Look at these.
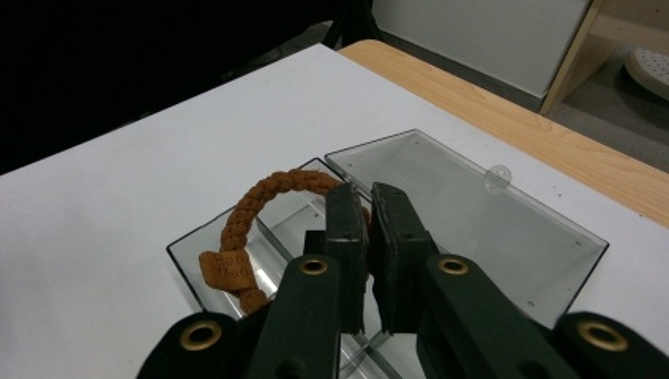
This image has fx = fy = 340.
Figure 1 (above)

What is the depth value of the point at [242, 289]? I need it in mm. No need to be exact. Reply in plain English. Estimated at 87 millimeters.
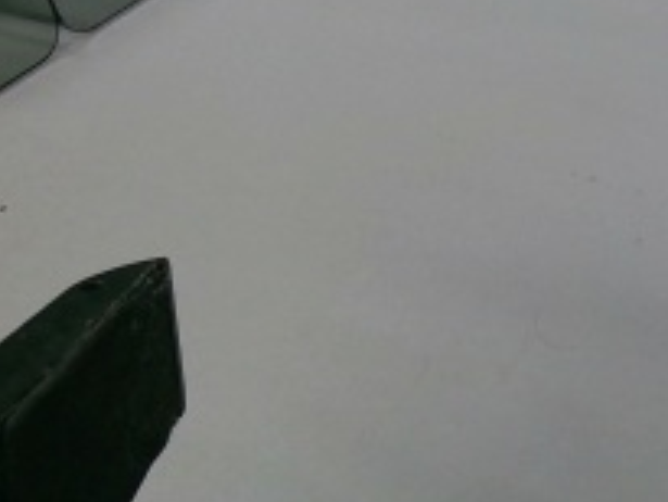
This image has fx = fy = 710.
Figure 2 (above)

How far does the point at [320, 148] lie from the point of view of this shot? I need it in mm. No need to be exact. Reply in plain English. It's about 231 millimeters away.
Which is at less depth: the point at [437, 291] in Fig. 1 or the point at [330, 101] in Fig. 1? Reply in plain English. The closer one is the point at [437, 291] in Fig. 1.
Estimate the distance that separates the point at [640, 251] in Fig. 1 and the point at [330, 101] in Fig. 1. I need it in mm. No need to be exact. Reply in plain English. Estimated: 300 millimeters.
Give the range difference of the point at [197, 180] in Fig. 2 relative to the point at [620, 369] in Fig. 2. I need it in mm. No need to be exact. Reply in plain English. Around 76 millimeters deeper.
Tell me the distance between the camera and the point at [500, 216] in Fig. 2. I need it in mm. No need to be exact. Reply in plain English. Depth: 195 millimeters.
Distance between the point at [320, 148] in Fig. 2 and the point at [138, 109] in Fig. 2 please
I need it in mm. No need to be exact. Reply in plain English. Approximately 76 millimeters.
